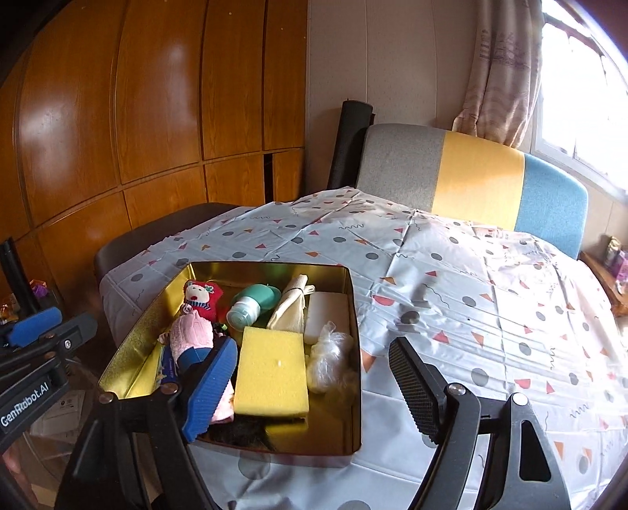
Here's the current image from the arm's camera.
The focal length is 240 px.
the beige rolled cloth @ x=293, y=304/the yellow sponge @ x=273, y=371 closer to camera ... The yellow sponge
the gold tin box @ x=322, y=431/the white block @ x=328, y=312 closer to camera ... The gold tin box
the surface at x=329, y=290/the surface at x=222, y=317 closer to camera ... The surface at x=222, y=317
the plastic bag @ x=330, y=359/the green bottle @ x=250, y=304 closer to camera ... The plastic bag
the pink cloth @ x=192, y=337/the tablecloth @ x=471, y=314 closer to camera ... The pink cloth
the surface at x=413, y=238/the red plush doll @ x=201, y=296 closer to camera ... The red plush doll @ x=201, y=296
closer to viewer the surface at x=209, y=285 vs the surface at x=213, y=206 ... The surface at x=209, y=285
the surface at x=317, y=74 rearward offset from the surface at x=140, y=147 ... 19.8 inches
